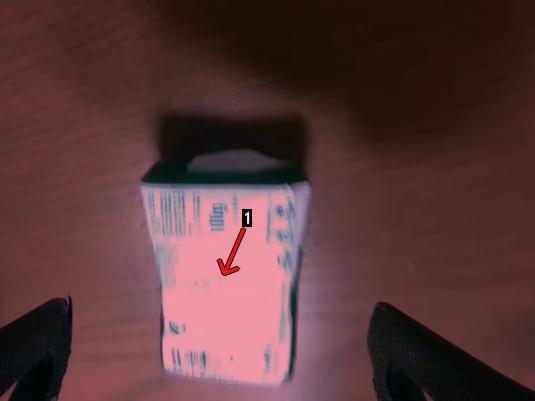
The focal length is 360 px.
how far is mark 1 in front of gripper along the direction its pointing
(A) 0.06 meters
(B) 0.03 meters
B
